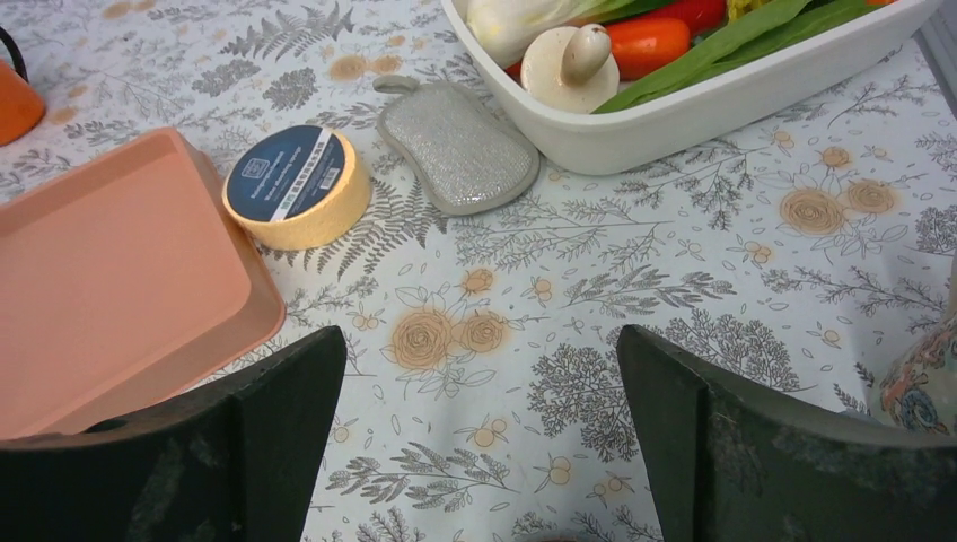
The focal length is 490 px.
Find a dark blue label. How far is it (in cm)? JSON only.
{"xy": [283, 175], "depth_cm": 36.9}
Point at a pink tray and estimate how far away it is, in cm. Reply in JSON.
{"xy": [141, 299], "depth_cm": 35.6}
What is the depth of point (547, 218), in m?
0.361
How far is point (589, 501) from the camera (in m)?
0.262
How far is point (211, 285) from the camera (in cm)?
35.4
